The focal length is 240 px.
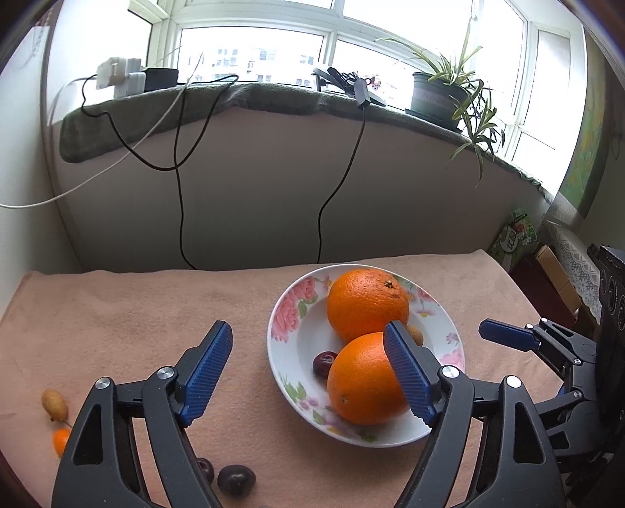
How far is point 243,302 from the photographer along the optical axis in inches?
9.01

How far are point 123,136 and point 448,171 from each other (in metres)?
0.594

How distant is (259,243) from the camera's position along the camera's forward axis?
0.407m

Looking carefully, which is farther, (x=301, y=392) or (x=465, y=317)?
(x=465, y=317)

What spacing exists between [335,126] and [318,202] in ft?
0.422

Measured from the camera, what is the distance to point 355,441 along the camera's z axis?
0.385 ft

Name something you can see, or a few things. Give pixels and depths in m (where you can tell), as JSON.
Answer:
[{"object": "pale wall", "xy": [254, 195], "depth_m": 0.349}, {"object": "potted plant", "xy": [441, 94], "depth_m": 0.357}, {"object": "wide window", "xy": [297, 51]}, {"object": "bench", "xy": [137, 313], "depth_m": 0.189}, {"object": "green cloth", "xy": [274, 98], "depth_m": 0.270}]

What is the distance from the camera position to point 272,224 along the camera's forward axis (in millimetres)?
391

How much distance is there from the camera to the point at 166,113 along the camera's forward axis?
0.224 metres

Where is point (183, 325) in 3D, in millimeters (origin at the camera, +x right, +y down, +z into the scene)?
(-114, 60, 194)

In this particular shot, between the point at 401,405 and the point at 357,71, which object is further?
the point at 357,71

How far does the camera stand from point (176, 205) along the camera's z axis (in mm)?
320

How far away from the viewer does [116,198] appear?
0.281 m

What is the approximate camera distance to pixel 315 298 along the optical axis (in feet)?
0.729

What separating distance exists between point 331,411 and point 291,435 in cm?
3.7

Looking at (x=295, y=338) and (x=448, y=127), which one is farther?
(x=448, y=127)

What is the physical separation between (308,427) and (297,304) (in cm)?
10.6

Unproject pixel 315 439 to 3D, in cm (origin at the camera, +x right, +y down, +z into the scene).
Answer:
(0.5, 13.2, 14.1)
